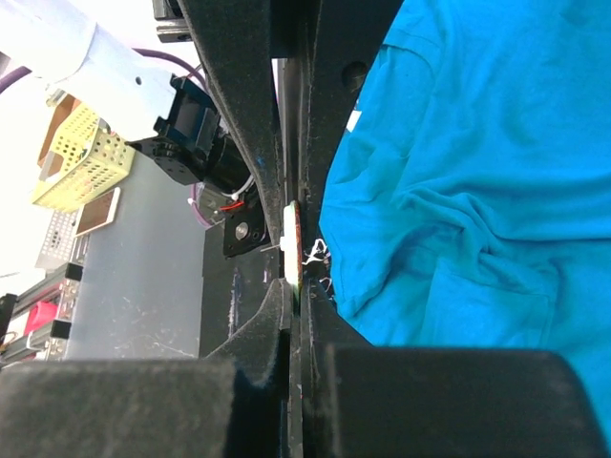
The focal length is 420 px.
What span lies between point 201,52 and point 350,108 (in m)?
0.047

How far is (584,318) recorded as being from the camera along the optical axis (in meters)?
0.231

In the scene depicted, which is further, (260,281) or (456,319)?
(260,281)

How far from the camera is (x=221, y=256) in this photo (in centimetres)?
48.9

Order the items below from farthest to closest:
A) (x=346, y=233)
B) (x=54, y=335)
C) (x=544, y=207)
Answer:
(x=54, y=335)
(x=346, y=233)
(x=544, y=207)

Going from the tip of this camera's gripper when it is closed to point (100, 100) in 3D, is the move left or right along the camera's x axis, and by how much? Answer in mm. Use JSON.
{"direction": "left", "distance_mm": 165}

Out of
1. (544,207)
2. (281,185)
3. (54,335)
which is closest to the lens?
(281,185)

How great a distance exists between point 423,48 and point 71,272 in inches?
27.83

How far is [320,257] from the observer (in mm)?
385

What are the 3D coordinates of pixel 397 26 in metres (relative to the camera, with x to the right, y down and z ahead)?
(0.092, -0.202, 0.412)

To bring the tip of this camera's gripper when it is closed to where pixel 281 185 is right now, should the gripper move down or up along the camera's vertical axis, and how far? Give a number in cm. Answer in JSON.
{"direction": "up", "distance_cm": 3.5}

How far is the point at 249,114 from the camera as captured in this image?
0.407 feet

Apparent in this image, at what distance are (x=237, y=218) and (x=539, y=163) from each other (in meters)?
0.320

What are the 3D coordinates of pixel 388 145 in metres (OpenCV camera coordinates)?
(0.071, -0.071, 0.355)

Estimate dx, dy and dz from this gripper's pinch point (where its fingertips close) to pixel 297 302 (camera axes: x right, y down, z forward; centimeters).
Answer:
(0.6, 0.2, -3.1)

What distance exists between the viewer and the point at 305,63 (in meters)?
0.118

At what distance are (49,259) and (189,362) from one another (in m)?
1.042

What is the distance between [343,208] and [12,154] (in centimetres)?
169.8

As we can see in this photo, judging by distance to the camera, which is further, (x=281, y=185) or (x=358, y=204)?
(x=358, y=204)

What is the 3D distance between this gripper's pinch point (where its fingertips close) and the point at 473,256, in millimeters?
130

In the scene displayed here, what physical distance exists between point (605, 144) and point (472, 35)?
15.2 cm

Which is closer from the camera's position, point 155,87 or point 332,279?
point 332,279

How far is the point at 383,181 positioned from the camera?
13.78 inches

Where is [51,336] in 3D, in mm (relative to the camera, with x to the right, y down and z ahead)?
(-435, 184, 698)

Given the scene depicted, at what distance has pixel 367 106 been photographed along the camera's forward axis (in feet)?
1.285

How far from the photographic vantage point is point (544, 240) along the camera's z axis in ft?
0.830

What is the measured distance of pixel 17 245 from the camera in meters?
1.100
